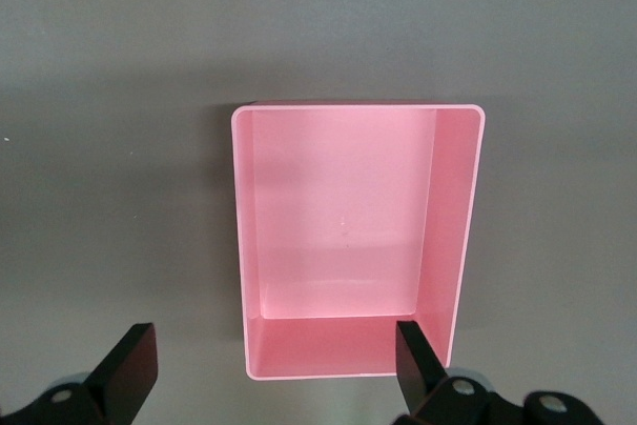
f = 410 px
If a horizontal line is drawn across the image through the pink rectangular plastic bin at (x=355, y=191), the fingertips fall below it.
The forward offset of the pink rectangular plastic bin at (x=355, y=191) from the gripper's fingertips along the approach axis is 0.35 metres.
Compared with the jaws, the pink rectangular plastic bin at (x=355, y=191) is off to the right.
